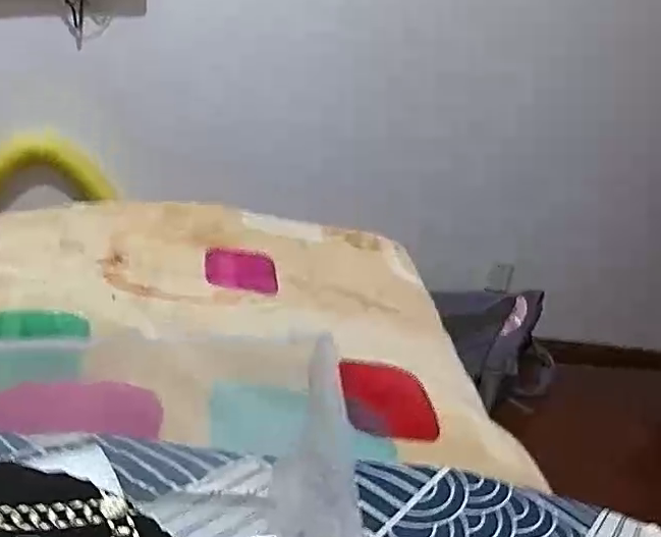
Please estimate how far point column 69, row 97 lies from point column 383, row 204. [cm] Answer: approx. 83.3cm
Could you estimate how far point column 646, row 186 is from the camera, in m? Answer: approx. 1.838m
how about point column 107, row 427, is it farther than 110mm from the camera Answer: yes
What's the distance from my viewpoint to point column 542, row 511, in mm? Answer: approx. 262mm
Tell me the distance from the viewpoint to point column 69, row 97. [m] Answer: approx. 1.386m
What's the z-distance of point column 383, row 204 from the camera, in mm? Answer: approx. 1682mm
